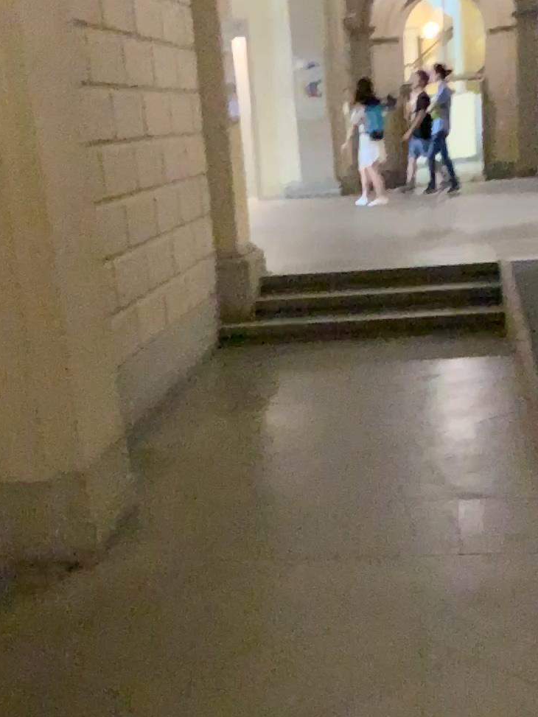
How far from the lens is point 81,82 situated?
4561mm

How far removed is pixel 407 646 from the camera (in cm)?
334

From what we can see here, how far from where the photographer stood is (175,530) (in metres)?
4.48

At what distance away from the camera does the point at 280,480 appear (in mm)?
4950

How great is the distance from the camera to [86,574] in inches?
162

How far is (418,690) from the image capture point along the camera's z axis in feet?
10.1

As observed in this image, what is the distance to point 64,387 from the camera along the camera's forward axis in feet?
13.8
